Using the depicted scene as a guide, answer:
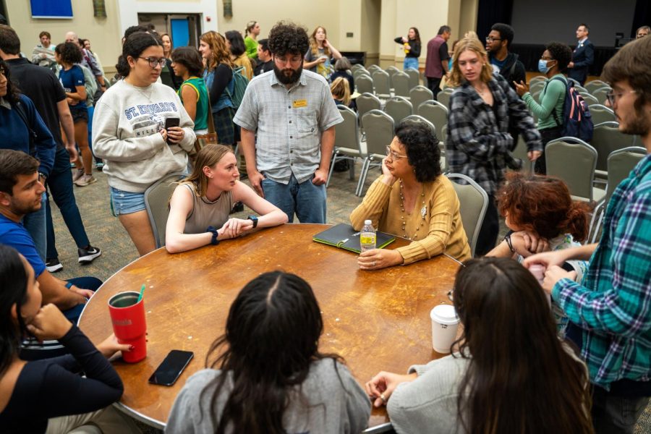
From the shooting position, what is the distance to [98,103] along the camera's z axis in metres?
2.67

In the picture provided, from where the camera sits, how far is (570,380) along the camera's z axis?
1.13 m

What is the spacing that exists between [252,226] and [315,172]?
83 cm

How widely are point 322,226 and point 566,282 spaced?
1.44 m

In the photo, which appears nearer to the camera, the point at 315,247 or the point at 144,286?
the point at 144,286

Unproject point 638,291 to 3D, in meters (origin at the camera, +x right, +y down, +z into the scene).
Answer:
(0.71, 0.17, 1.15)

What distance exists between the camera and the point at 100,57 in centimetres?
1138

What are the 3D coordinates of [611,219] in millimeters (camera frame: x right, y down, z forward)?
(745, 7, 1312)

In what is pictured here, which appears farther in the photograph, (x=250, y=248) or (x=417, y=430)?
(x=250, y=248)

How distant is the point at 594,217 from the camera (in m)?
4.05

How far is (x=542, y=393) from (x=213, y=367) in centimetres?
75

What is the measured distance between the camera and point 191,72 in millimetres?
4203

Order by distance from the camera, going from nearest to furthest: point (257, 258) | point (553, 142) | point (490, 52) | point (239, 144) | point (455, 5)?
point (257, 258) < point (553, 142) < point (490, 52) < point (239, 144) < point (455, 5)

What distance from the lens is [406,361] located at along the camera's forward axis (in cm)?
151

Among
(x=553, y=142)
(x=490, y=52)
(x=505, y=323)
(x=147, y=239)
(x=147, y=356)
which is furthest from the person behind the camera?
(x=490, y=52)

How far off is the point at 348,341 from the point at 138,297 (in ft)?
2.16

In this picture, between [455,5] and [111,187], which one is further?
[455,5]

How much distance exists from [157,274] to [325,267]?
0.70 metres

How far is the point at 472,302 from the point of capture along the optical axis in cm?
114

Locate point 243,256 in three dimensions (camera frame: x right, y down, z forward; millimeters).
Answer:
(-366, 176, 2246)

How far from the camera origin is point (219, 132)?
5.15m

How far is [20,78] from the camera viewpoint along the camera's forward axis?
3775 millimetres

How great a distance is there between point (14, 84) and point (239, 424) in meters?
2.83
